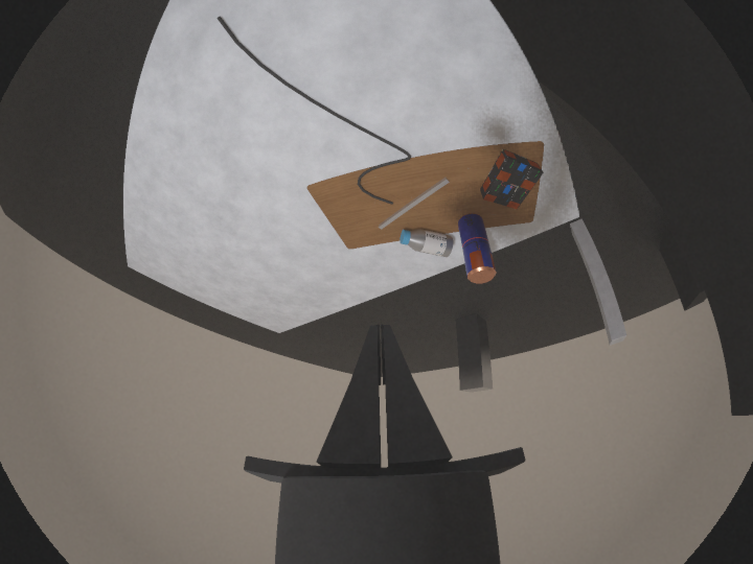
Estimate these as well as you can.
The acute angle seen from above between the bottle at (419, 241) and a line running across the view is 13°.
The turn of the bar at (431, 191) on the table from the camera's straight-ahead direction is 39°.
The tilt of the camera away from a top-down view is 60°.
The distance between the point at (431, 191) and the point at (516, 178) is 15.0 centimetres.
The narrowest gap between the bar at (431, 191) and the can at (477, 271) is 8.8 centimetres.
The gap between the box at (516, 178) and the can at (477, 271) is 5.7 centimetres.
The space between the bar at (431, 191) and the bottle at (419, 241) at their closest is 2.8 centimetres.
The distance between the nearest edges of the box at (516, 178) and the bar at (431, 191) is 6.2 centimetres.
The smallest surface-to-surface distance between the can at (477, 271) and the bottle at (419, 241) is 2.1 centimetres.
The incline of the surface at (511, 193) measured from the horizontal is 0°.
